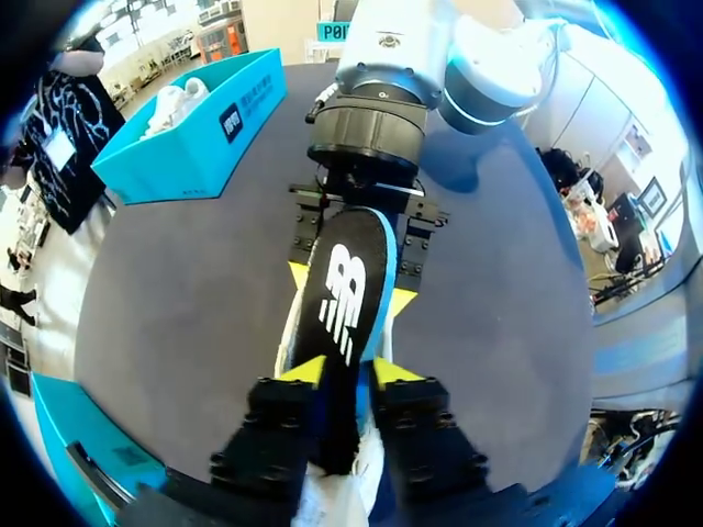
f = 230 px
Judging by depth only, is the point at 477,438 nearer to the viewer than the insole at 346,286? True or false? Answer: False
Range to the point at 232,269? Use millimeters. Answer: 259 millimeters
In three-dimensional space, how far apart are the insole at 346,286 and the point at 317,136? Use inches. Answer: 3.2 inches
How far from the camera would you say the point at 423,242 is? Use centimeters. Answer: 17.9 centimeters
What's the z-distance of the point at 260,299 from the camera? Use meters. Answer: 0.245 meters
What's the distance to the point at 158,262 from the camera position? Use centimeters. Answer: 26.1 centimeters
